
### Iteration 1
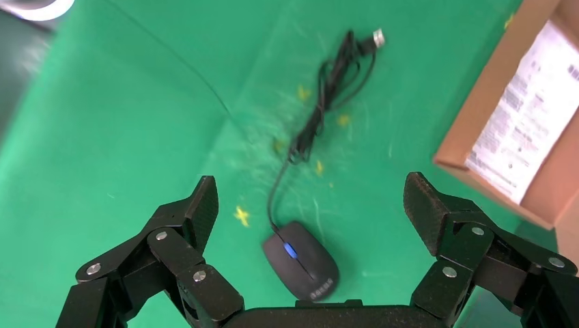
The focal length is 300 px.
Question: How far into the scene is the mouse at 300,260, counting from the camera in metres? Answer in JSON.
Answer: {"result_m": 0.32}


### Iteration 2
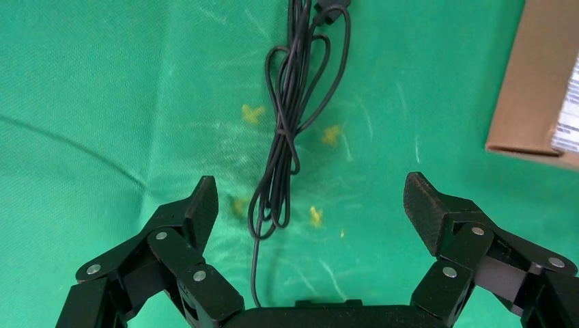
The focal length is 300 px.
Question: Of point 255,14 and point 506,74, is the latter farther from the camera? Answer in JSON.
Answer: {"result": true}


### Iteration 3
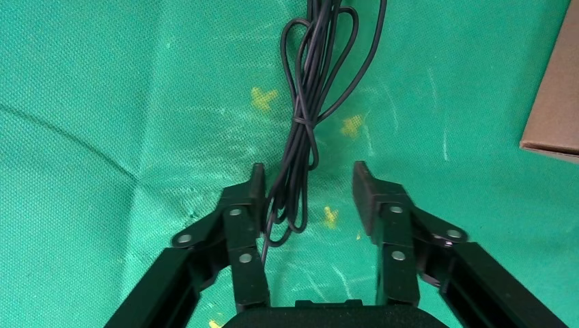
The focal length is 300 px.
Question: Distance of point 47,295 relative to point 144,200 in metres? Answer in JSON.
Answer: {"result_m": 0.07}

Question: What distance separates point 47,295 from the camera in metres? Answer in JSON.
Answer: {"result_m": 0.15}

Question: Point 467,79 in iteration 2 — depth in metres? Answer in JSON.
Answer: {"result_m": 0.22}


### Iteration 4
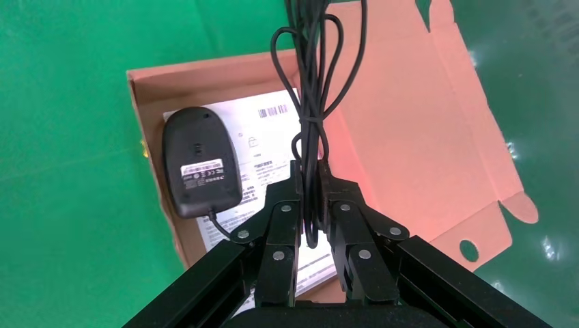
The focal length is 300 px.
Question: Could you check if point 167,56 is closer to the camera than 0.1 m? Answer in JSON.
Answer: {"result": false}

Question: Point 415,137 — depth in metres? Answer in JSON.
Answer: {"result_m": 0.32}

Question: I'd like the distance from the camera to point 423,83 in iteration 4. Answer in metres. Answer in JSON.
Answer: {"result_m": 0.35}

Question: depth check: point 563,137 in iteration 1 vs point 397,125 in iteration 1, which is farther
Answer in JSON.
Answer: {"result": "point 563,137 in iteration 1"}

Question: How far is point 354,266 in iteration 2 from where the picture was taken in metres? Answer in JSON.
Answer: {"result_m": 0.22}

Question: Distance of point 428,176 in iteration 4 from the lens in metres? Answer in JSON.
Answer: {"result_m": 0.32}

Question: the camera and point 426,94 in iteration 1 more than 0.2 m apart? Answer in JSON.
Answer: {"result": true}

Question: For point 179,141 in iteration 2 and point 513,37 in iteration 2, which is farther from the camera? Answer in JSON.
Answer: {"result": "point 513,37 in iteration 2"}

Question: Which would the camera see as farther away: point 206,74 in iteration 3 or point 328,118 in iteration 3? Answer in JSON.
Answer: {"result": "point 328,118 in iteration 3"}

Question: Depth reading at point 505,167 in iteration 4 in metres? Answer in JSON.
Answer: {"result_m": 0.39}

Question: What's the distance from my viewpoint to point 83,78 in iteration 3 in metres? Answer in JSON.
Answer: {"result_m": 0.13}

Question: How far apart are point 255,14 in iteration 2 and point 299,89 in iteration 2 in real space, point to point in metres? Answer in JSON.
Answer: {"result_m": 0.05}

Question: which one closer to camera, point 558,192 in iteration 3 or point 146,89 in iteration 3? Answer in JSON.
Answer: {"result": "point 146,89 in iteration 3"}

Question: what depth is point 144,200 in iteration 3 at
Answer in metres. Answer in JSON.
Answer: {"result_m": 0.15}

